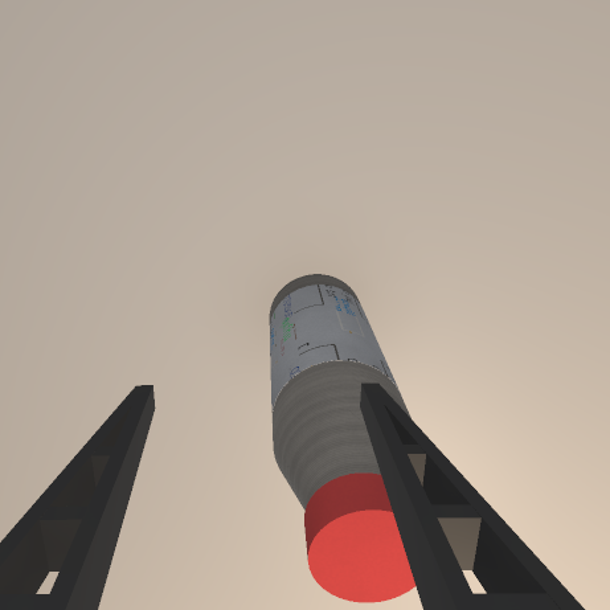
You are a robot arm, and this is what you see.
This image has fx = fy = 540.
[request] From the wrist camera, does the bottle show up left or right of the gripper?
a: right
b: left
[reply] a
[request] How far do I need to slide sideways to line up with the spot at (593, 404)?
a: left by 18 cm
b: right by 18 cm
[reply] b
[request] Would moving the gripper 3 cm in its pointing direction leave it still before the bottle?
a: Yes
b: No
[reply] b
